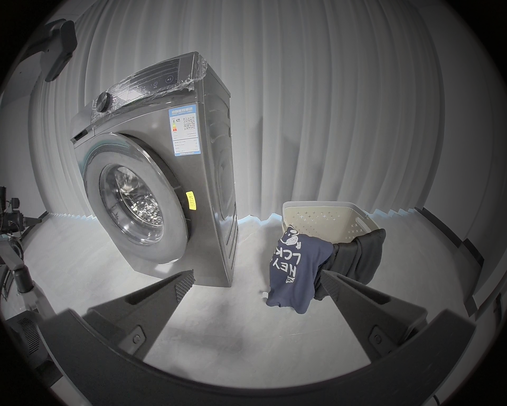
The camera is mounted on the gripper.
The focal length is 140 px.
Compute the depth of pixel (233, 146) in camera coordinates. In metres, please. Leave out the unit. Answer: 0.796
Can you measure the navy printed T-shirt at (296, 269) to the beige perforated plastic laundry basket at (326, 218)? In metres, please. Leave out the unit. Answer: 0.369
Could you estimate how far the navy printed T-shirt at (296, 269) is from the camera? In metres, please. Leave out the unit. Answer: 0.384
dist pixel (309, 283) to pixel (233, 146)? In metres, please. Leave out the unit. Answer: 0.786
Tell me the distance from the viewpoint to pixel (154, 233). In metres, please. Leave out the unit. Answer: 0.457
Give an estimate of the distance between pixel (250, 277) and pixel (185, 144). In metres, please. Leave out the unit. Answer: 0.648
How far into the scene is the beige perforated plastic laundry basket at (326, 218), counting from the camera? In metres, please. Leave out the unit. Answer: 0.639
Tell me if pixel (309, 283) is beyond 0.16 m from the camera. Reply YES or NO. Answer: YES
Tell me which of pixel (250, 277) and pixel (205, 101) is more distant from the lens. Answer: pixel (250, 277)
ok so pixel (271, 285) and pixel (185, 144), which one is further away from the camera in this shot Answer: pixel (271, 285)
